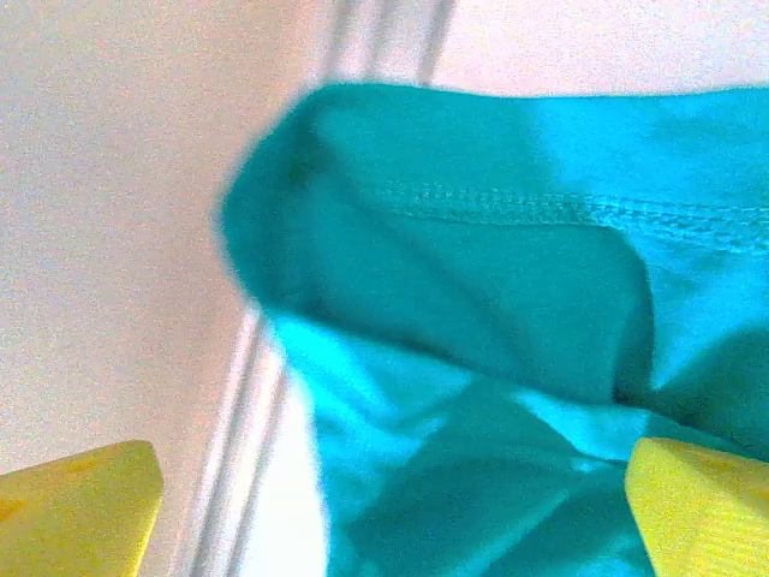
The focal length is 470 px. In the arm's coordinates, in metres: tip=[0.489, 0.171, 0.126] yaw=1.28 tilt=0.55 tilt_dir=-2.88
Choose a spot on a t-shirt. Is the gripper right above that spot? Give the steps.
T-shirt: pixel (505, 301)
Where the gripper would land: (447, 404)
Offset right in the image: about 0.017 m
Offset up in the image: about 0.031 m
Image right, in the arm's axes = (cos(yaw), sin(yaw)) = (cos(1.28), sin(1.28)) = (0.287, 0.958)
Image up, in the arm's axes = (-sin(yaw), cos(yaw)) = (-0.958, 0.287)
Move = offset right * image right + offset up * image up = 0.017 * (0.287, 0.958) + 0.031 * (-0.958, 0.287) = (-0.025, 0.025) m
Goal = tip + move = (0.489, 0.171) + (-0.025, 0.025) = (0.464, 0.196) m
Length of the move = sqrt((-0.025)^2 + 0.025^2) = 0.035 m
Lined up (within 0.02 m)? 0.035 >= 0.02, so no
